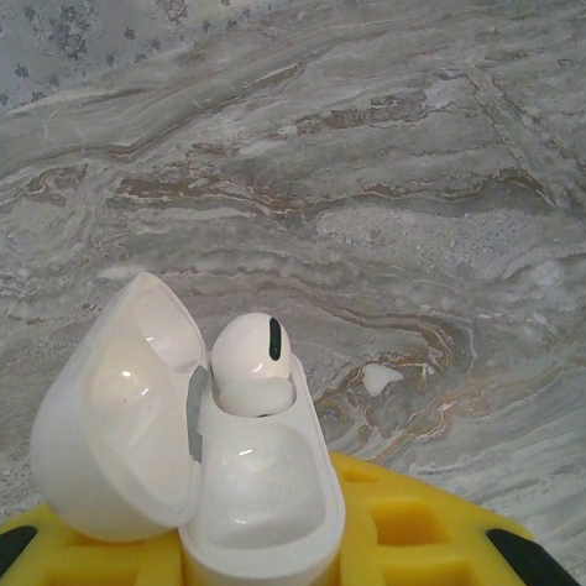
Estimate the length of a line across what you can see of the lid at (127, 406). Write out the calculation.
Physical size ≈ 2.2 cm
Edge pixels: (44, 401), (198, 412)
Apparent size = √((198 − 44)² + (412 − 401)²) = 154 px
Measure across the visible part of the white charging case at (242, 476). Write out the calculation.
Physical size ≈ 4.1 cm
Edge pixels: (62, 372), (341, 533)
Apparent size = √((341 − 62)² + (533 − 372)²) = 322 px
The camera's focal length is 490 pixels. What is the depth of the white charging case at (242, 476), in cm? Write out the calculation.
Distance = focal length × physical size ÷ apparent size = 490 × 4.1 ÷ 322 = 6.2 cm
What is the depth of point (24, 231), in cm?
35.6
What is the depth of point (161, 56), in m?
0.491
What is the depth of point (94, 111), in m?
0.441
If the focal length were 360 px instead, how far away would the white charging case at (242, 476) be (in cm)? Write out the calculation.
Distance = focal length × physical size ÷ apparent size = 360 × 4.1 ÷ 322 = 4.6 cm
